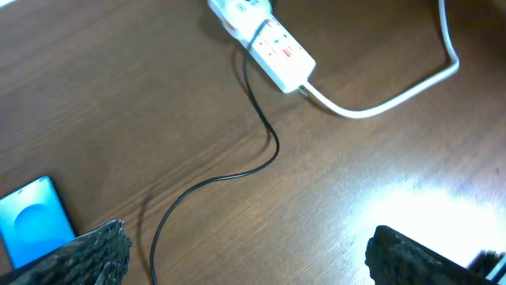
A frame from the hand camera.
Operator: how far do I still have to push forward to be even with the phone
Report lengths in inches.
Robot: 6.7
Operator: Determine the left-right offset of the phone from the fingertips. Report lengths in inches. Use signs: + is right.
Robot: -10.6
